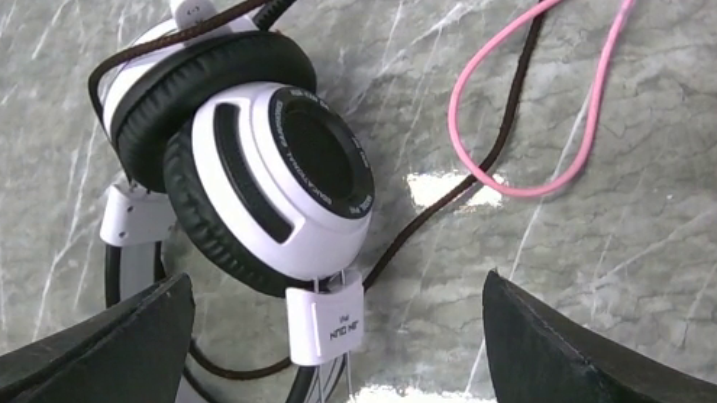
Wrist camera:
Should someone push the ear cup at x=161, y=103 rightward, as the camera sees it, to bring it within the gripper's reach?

yes

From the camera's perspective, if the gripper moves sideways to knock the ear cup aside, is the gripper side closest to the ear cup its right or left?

left

